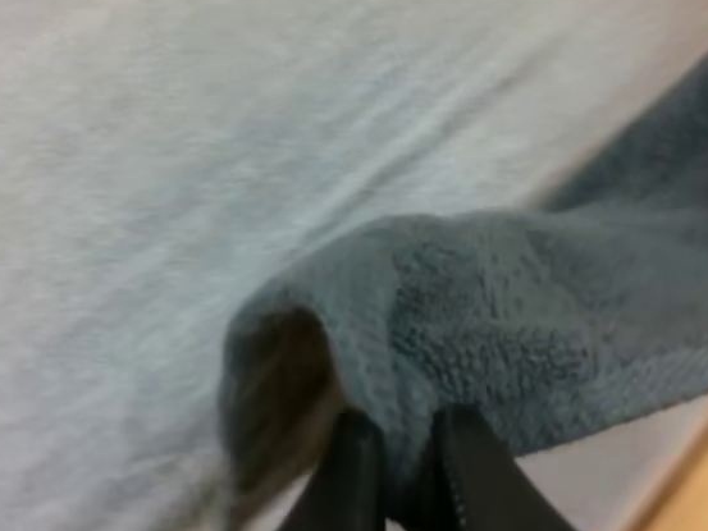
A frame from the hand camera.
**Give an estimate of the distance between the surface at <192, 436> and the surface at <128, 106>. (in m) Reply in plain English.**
Straight-line distance, the surface at <192, 436> to the surface at <128, 106>: 0.181 m.

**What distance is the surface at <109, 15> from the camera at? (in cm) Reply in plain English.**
The camera is separated from the surface at <109, 15> by 44.4 cm.

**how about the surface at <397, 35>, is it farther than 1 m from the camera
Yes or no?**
No

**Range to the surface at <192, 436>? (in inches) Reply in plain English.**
The range from the camera to the surface at <192, 436> is 14.7 in.

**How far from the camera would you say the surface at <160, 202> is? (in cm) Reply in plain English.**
The range from the camera to the surface at <160, 202> is 41.1 cm.

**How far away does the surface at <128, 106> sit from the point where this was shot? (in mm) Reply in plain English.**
Looking through the camera, the surface at <128, 106> is about 427 mm away.

